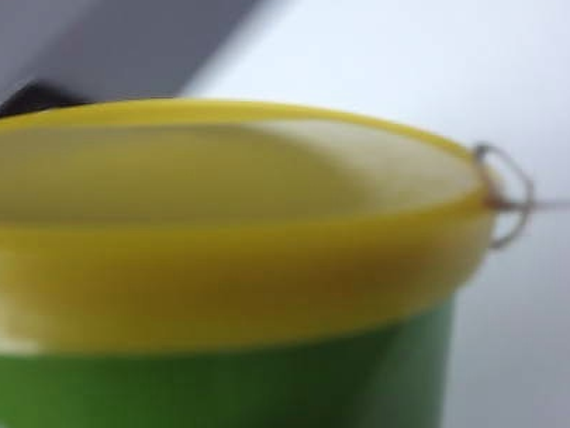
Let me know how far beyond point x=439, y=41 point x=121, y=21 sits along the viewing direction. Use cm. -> approx. 46.7 centimetres
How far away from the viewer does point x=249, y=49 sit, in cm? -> approx. 21.4 centimetres
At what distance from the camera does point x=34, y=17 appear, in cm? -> approx. 60.2 centimetres
